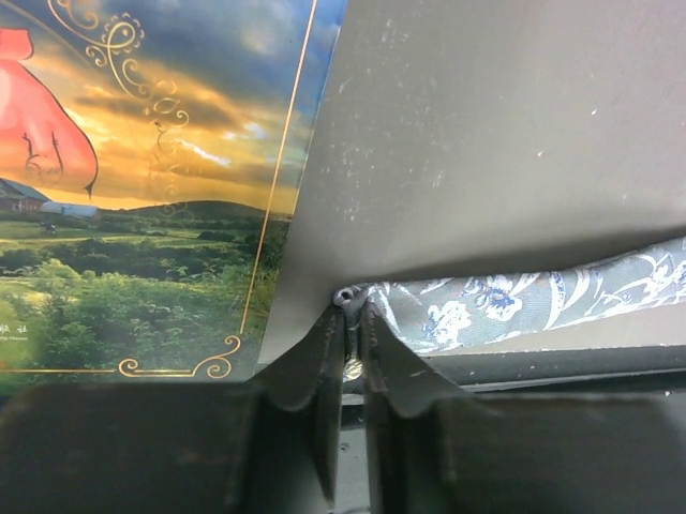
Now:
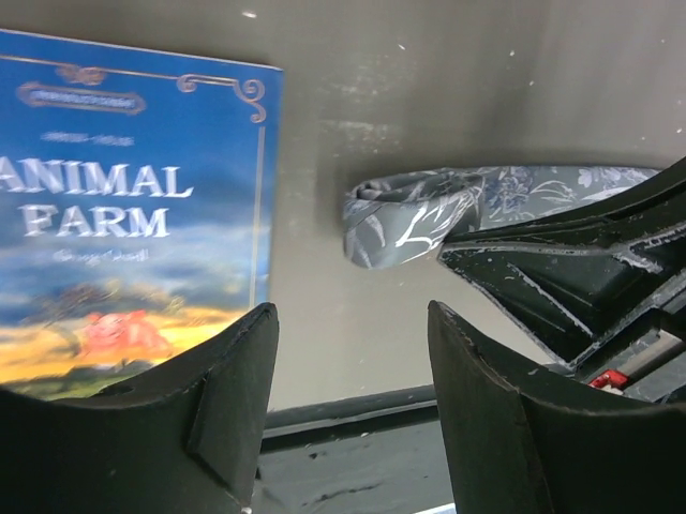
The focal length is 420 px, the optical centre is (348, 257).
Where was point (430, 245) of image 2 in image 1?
moved
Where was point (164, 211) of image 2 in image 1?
out of view
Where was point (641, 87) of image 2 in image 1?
out of view
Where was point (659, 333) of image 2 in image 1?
out of view
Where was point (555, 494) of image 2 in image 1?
on the gripper
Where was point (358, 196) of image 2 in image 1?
moved
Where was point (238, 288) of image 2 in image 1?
[272, 45]
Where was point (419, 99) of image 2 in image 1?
out of view
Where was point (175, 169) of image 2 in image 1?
out of view
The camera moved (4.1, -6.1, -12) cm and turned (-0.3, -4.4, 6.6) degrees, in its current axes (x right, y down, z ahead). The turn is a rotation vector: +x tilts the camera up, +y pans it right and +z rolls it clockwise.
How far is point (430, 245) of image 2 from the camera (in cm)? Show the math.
In image 1: it moved, so can't triangulate
Depth by eye ≈ 20.2 cm
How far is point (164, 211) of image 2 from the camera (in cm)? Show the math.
In image 1: out of view, so can't triangulate
Depth by eye ≈ 18.4 cm
